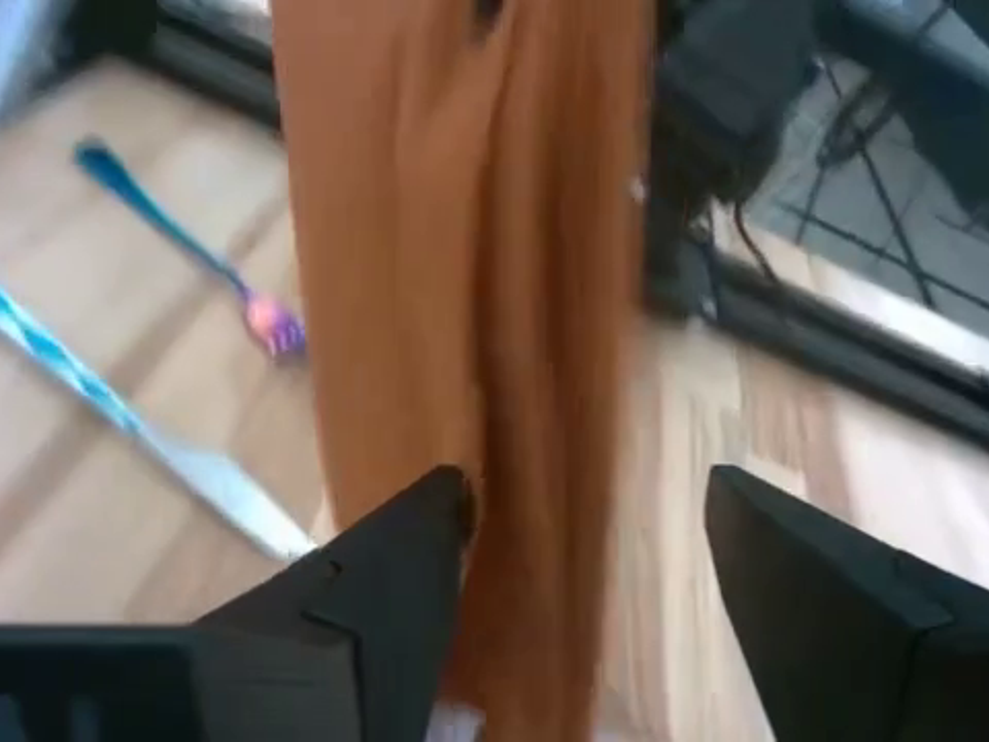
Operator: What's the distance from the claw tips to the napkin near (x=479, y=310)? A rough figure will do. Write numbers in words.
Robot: three centimetres
